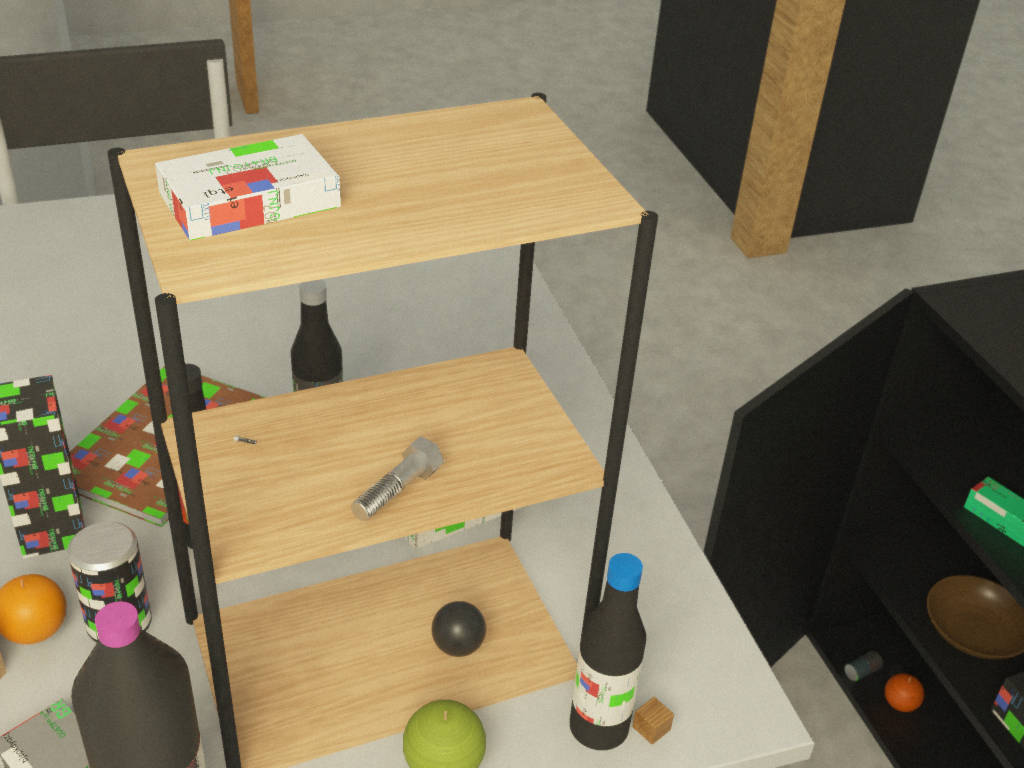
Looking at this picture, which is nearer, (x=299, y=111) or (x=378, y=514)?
(x=378, y=514)

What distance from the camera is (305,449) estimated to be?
1.098m

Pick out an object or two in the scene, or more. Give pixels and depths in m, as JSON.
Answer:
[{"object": "bottle", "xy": [135, 698], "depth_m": 0.909}, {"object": "block", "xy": [653, 720], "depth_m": 1.193}]

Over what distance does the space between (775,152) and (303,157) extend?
2354 mm

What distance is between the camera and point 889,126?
10.563ft

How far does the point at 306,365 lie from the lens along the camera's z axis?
141.6cm

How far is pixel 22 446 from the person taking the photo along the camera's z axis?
1254mm

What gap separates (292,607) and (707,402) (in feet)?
5.371

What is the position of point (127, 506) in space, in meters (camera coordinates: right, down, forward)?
(-0.439, 0.140, 1.398)

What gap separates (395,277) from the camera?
181.3 centimetres

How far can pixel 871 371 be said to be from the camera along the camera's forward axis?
181.6 centimetres

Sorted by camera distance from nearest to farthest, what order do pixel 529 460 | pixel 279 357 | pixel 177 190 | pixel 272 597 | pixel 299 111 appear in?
pixel 177 190
pixel 529 460
pixel 272 597
pixel 279 357
pixel 299 111

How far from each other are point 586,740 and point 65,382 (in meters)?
0.835

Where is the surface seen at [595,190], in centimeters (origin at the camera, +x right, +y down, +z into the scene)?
(6.4, -14.9, 94.3)

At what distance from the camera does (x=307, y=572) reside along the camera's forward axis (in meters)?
1.353

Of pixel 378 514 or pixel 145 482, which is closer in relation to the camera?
pixel 378 514

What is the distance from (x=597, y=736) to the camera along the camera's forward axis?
1.181 m

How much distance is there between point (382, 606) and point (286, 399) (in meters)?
0.287
